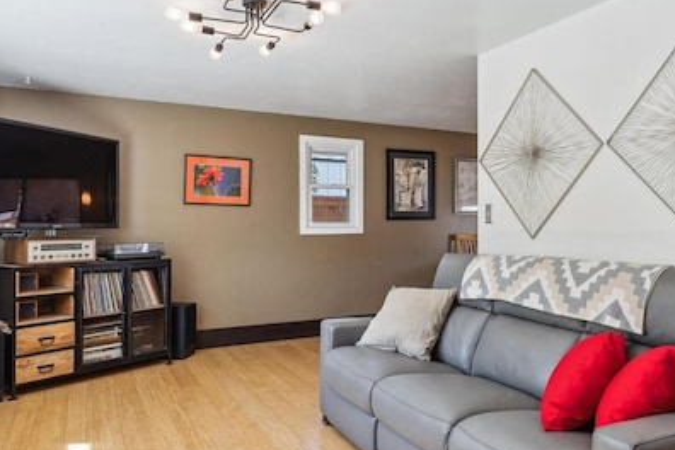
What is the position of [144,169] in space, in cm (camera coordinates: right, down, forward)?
(-169, -49, 533)

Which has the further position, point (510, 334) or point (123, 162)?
point (123, 162)

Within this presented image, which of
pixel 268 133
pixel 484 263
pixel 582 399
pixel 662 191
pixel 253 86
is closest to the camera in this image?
pixel 582 399

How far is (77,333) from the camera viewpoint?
439 centimetres

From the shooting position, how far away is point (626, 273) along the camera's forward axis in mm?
2321

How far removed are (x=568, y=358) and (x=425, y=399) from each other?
599 millimetres

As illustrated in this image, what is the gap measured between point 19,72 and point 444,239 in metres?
4.37

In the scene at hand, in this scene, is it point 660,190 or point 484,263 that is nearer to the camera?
point 660,190

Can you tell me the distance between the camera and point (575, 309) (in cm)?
246

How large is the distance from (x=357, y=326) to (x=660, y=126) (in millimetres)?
1920

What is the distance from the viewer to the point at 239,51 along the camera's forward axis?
12.5 feet

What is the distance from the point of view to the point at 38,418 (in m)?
3.66

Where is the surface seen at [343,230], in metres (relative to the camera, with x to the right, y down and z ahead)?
(0.08, 0.06, 6.18)

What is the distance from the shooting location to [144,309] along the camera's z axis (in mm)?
4809

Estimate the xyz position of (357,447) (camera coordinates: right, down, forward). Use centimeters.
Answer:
(11, 114, 300)

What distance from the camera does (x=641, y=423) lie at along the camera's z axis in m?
1.60

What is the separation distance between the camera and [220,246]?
222 inches

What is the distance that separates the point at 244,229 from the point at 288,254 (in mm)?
518

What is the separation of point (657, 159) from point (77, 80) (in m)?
4.14

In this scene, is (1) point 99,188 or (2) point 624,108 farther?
(1) point 99,188

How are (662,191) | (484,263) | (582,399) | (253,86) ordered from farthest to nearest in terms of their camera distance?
(253,86), (484,263), (662,191), (582,399)

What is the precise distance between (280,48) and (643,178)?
230 centimetres

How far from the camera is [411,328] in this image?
123 inches
